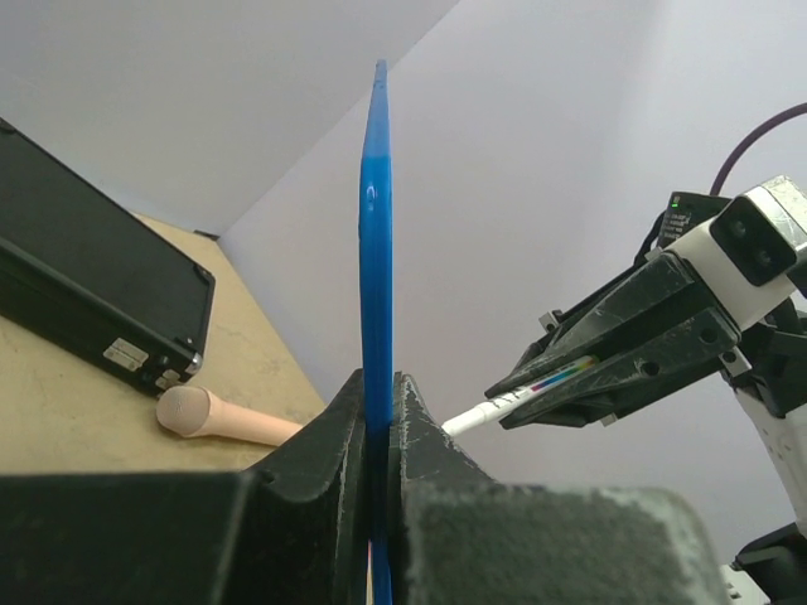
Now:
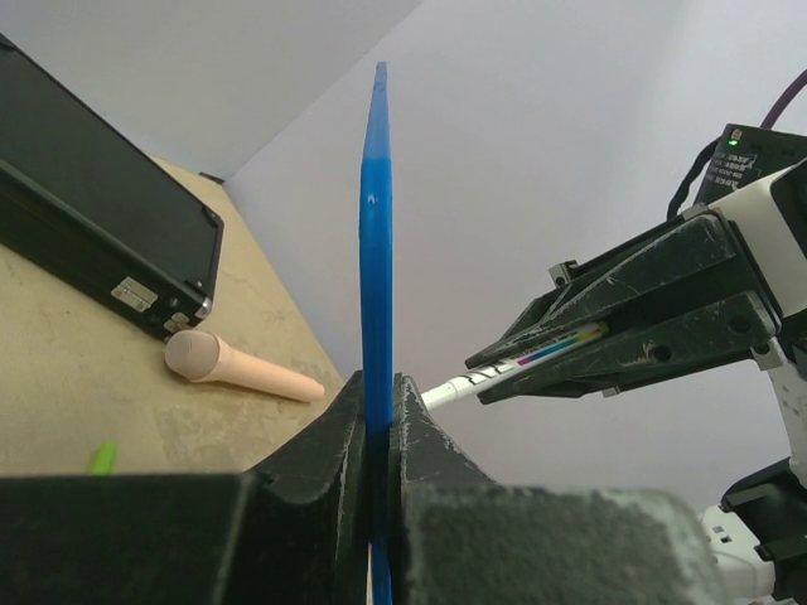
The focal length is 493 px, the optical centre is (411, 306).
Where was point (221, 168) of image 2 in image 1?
[215, 224]
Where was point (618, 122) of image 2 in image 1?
[592, 160]
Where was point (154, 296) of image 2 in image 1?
[145, 355]
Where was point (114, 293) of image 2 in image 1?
[106, 354]
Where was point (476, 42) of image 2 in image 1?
[451, 93]
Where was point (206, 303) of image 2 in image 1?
[196, 358]
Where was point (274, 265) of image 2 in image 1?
[269, 315]
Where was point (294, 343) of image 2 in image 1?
[289, 392]
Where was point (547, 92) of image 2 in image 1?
[522, 136]
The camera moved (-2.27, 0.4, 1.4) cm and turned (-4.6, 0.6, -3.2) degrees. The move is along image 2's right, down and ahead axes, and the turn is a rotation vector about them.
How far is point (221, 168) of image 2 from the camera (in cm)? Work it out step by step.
Match in image 1: (215, 224)
Lens distortion: small
With the camera's turn undone = (215, 224) rotated by (4.6, -0.6, 3.2) degrees = (212, 171)
Parallax in x = 212 - 221 = -9 px, too small to triangulate
Depth by eye ≈ 88.4 cm
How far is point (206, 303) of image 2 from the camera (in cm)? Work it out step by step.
Match in image 1: (196, 358)
Lens distortion: small
With the camera's turn undone = (196, 358) rotated by (4.6, -0.6, 3.2) degrees = (189, 306)
Parallax in x = 189 - 206 = -17 px
Pixels from centre = 189 - 411 = -222 px
Depth = (focal length · move right - pixels from centre · move ahead) / parallax = (493 · (-2.27) - (-222) · 1.4) / (-17) = (-1119.11 - (-310.8)) / (-17) = -808.31 / (-17) = 47.5 cm
